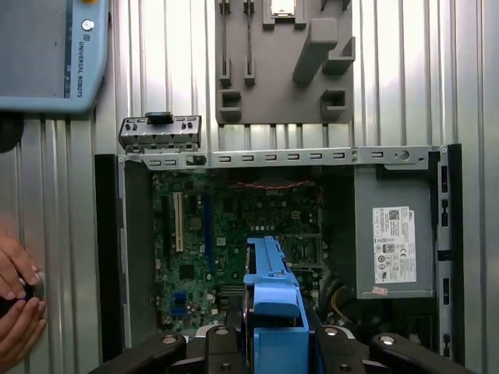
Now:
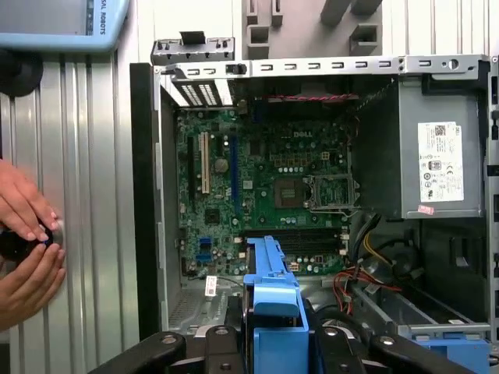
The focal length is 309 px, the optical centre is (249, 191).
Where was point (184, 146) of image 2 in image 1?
[159, 204]
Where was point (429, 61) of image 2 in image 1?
[381, 153]
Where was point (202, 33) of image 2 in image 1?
[168, 114]
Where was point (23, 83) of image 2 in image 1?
[4, 140]
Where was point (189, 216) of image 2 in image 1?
[164, 272]
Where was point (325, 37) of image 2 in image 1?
[297, 95]
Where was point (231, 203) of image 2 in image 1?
[205, 259]
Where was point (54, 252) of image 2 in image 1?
[34, 305]
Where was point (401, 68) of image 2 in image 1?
[354, 159]
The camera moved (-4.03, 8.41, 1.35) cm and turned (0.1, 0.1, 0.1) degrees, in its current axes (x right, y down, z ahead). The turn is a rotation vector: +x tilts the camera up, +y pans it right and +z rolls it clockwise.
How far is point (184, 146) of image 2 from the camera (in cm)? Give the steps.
Same point in image 1: (159, 204)
Lens distortion: small
With the camera's turn undone = (159, 204) rotated by (-0.1, -0.1, -0.1) degrees = (158, 205)
Shift in y = 205 - 146 = 59 px
Pixels from centre = 205 - 191 = 14 px
Depth = (focal length · move down - pixels from centre · move ahead) / shift = (309 · 8.41 - 14 · 1.35) / 59 = (2598.69 - 18.9) / 59 = 2579.79 / 59 = 43.7 cm
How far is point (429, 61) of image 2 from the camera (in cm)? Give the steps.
Same point in image 1: (381, 153)
Lens distortion: small
With the camera's turn undone = (381, 153) rotated by (-0.1, -0.1, -0.1) degrees = (380, 153)
Shift in y = 153 - 61 = 92 px
Pixels from centre = 153 - 191 = -38 px
Depth = (focal length · move down - pixels from centre · move ahead) / shift = (309 · 8.41 - (-38) · 1.35) / 92 = (2598.69 - (-51.3)) / 92 = 2649.99 / 92 = 28.8 cm
